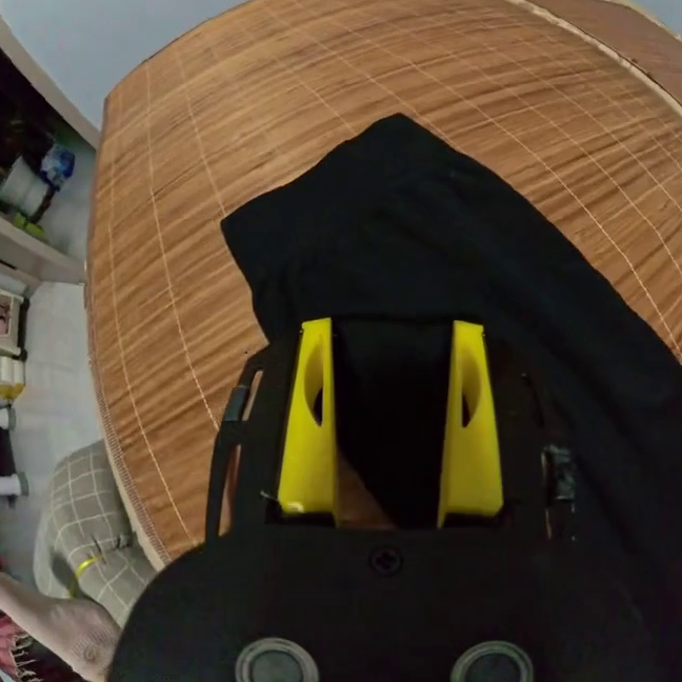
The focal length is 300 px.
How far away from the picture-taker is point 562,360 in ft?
0.612

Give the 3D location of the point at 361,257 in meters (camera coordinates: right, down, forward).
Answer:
(0.016, -0.068, 0.237)

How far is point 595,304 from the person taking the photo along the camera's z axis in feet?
0.617

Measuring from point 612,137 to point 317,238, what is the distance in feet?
1.296

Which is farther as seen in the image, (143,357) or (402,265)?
(143,357)

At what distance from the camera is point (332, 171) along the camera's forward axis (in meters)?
0.274

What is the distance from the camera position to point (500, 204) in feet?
0.742

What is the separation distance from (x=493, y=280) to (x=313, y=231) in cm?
15.9

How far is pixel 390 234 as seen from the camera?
0.239 metres

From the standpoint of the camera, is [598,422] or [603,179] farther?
[603,179]

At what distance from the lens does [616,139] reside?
8.35 inches

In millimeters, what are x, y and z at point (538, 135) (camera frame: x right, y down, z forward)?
(216, -235, 237)

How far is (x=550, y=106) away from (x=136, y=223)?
56.1cm

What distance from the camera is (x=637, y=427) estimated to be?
0.158 metres

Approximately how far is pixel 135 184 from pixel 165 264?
0.650ft

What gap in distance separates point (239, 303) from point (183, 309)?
6.6 centimetres

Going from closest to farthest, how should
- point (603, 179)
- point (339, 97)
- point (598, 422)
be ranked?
point (598, 422) < point (603, 179) < point (339, 97)

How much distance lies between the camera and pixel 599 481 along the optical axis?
0.521 feet

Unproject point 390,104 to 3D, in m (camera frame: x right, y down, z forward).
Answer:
(0.051, -0.284, 0.286)

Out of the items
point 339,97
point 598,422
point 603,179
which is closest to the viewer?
point 598,422

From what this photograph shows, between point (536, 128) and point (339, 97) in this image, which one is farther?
point (339, 97)

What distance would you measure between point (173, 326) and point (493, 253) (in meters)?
0.303

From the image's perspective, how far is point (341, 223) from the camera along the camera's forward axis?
24.9 cm
